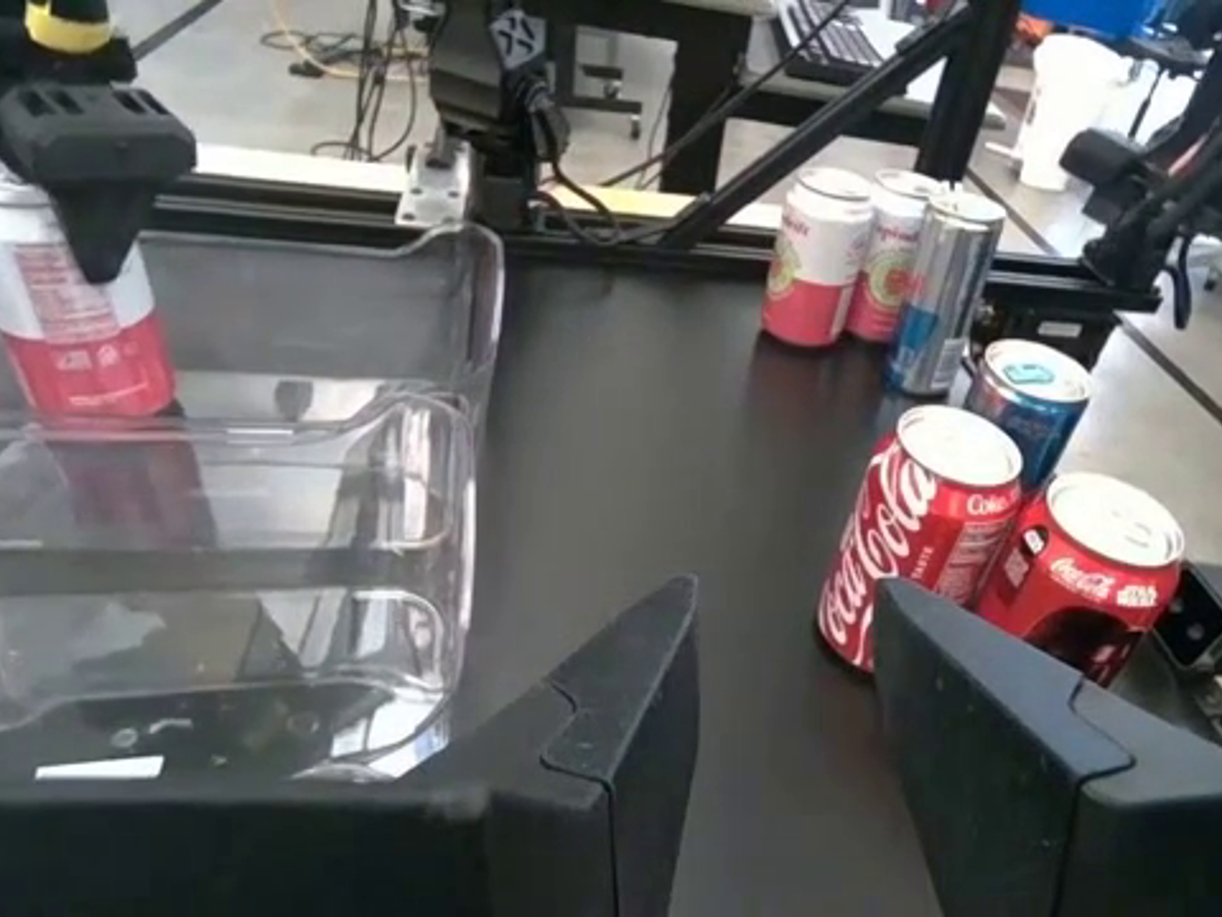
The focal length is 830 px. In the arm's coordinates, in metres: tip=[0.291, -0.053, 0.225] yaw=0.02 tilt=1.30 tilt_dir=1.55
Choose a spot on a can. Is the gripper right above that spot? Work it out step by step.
Can: pixel (72, 317)
Going straight down, the gripper lands: below the image
Offset right in the image ≈ -0.299 m
Offset up in the image ≈ 0.269 m
Image right, in the arm's axes = (cos(yaw), sin(yaw)) = (cos(0.02), sin(0.02)) = (1.000, 0.020)
Image up, in the arm's axes = (-sin(yaw), cos(yaw)) = (-0.020, 1.000)
Move = offset right * image right + offset up * image up = -0.299 * (1.000, 0.020) + 0.269 * (-0.020, 1.000) = (-0.304, 0.263) m
Target = tip + move = (0.291, -0.053) + (-0.304, 0.263) = (-0.013, 0.210) m
Length of the move = sqrt((-0.304)^2 + 0.263^2) = 0.402 m
Lined up (within 0.02 m)? 0.402 >= 0.02, so no
